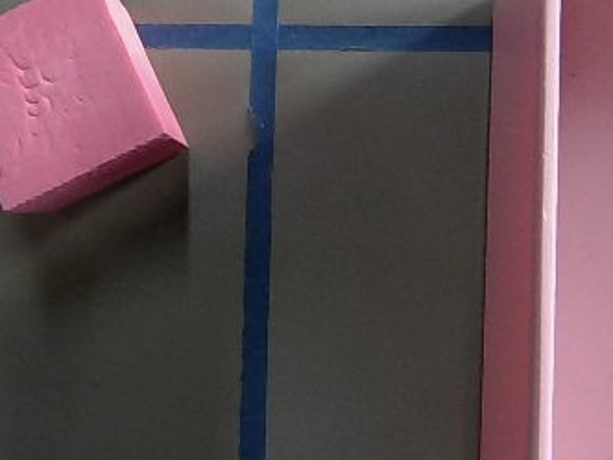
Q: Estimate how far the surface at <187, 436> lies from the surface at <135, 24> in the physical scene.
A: 6.4 in
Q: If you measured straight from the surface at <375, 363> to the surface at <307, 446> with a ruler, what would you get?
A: 1.6 in
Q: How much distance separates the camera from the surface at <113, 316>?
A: 13.1 in
